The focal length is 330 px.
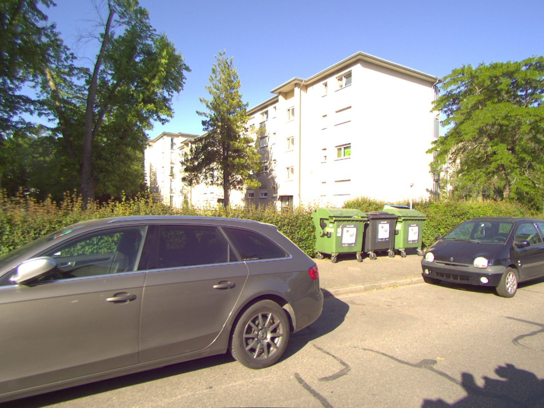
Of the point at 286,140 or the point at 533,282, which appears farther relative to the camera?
the point at 286,140

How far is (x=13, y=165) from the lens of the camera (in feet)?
44.8

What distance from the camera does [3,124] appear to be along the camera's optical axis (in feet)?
47.8

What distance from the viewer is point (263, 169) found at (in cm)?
3609

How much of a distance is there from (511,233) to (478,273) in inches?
47.7

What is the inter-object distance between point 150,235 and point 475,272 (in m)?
5.89

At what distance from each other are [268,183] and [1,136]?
23698mm

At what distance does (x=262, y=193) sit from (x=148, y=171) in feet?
134

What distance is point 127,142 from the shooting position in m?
19.8

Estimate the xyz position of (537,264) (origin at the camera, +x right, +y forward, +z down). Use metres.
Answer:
(5.48, 7.11, 1.20)

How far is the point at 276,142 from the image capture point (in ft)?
111

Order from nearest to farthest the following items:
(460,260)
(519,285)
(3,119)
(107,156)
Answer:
(460,260)
(519,285)
(3,119)
(107,156)

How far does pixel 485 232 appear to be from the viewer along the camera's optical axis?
693cm

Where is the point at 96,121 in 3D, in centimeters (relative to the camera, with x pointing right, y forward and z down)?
(-1044, 1949, -467)

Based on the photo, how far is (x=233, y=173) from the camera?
105 feet

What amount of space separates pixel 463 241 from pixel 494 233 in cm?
64

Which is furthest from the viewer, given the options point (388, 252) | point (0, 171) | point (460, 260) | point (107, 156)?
point (107, 156)

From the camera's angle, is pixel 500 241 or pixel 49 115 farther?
pixel 49 115

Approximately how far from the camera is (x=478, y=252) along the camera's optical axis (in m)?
6.41

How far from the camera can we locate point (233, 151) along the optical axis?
96.0 ft

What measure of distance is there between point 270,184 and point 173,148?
115ft

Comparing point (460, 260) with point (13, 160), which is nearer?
point (460, 260)

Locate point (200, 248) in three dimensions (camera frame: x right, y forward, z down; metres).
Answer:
(-0.87, 4.00, 0.51)
